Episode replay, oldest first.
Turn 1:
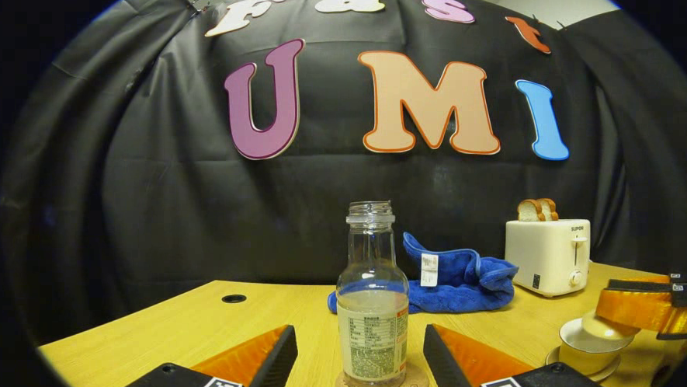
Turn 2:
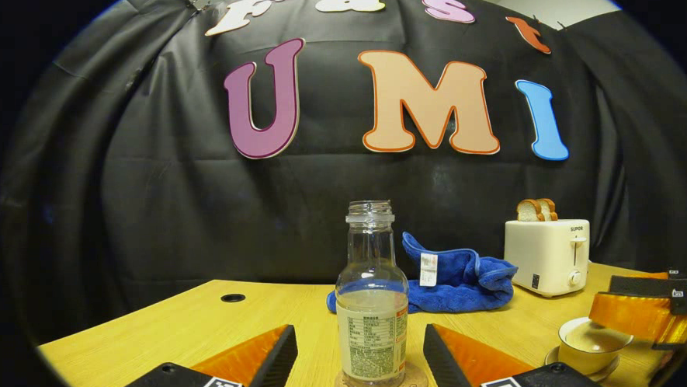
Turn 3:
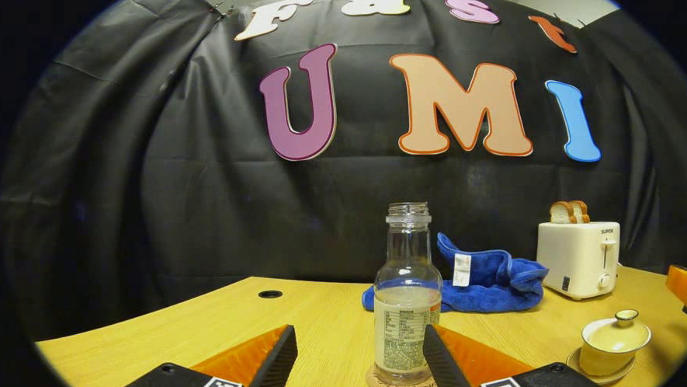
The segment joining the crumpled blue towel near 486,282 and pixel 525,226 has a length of 22.3 centimeters.
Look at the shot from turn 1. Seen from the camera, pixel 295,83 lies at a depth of 54.7 centimeters.
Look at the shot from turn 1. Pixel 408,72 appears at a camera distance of 53.1 centimeters.
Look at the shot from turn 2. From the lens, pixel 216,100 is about 57.0 centimeters away.
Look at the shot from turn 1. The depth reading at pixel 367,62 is 54.1 centimeters.
